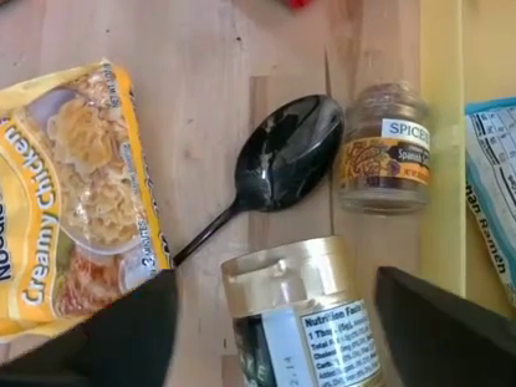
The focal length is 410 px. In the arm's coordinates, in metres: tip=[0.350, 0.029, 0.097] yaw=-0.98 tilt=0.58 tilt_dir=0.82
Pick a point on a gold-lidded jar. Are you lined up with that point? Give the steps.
Gold-lidded jar: pixel (307, 330)
Going straight down, the gripper lands at: (293, 294)
Offset right in the picture ≈ 0.005 m
Offset up in the picture ≈ -0.013 m
Picture right, in the arm's axes = (cos(yaw), sin(yaw)) = (cos(-0.98), sin(-0.98)) = (0.557, -0.830)
Picture up, in the arm's axes = (-sin(yaw), cos(yaw)) = (0.830, 0.557)
Move = offset right × picture right + offset up × picture up = 0.005 × (0.557, -0.830) + (-0.013) × (0.830, 0.557) = (-0.008, -0.011) m
Target = tip + move = (0.350, 0.029) + (-0.008, -0.011) = (0.342, 0.018) m
Distance to move = √((-0.008)² + (-0.011)²) = 0.014 m
Lined up (within 0.02 m)? 0.014 < 0.02, so yes
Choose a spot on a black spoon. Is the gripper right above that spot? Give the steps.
Black spoon: pixel (276, 162)
Going straight down, the gripper lands at: (293, 294)
Offset right in the picture ≈ -0.009 m
Offset up in the picture ≈ 0.067 m
Picture right, in the arm's axes = (cos(yaw), sin(yaw)) = (cos(-0.98), sin(-0.98)) = (0.557, -0.830)
Picture up, in the arm's axes = (-sin(yaw), cos(yaw)) = (0.830, 0.557)
Move = offset right × picture right + offset up × picture up = -0.009 × (0.557, -0.830) + 0.067 × (0.830, 0.557) = (0.051, 0.045) m
Target = tip + move = (0.350, 0.029) + (0.051, 0.045) = (0.401, 0.074) m
Distance to move = √(0.051² + 0.045²) = 0.068 m
Lined up (within 0.02 m)? 0.068 ≥ 0.02, so no
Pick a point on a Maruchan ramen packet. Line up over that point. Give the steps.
Maruchan ramen packet: pixel (40, 198)
Going straight down, the gripper lands at: (293, 294)
Offset right in the picture ≈ -0.121 m
Offset up in the picture ≈ 0.046 m
Picture right, in the arm's axes = (cos(yaw), sin(yaw)) = (cos(-0.98), sin(-0.98)) = (0.557, -0.830)
Picture up, in the arm's axes = (-sin(yaw), cos(yaw)) = (0.830, 0.557)
Move = offset right × picture right + offset up × picture up = -0.121 × (0.557, -0.830) + 0.046 × (0.830, 0.557) = (-0.029, 0.126) m
Target = tip + move = (0.350, 0.029) + (-0.029, 0.126) = (0.321, 0.155) m
Distance to move = √((-0.029)² + 0.126²) = 0.129 m
Already lined up (within 0.02 m)? 0.129 ≥ 0.02, so no
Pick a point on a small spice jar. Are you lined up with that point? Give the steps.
Small spice jar: pixel (388, 147)
Going straight down, the gripper lands at: (293, 294)
Offset right in the picture ≈ 0.042 m
Offset up in the picture ≈ 0.065 m
Picture right, in the arm's axes = (cos(yaw), sin(yaw)) = (cos(-0.98), sin(-0.98)) = (0.557, -0.830)
Picture up, in the arm's axes = (-sin(yaw), cos(yaw)) = (0.830, 0.557)
Move = offset right × picture right + offset up × picture up = 0.042 × (0.557, -0.830) + 0.065 × (0.830, 0.557) = (0.077, 0.001) m
Target = tip + move = (0.350, 0.029) + (0.077, 0.001) = (0.427, 0.030) m
Distance to move = √(0.077² + 0.001²) = 0.077 m
Lined up (within 0.02 m)? 0.077 ≥ 0.02, so no
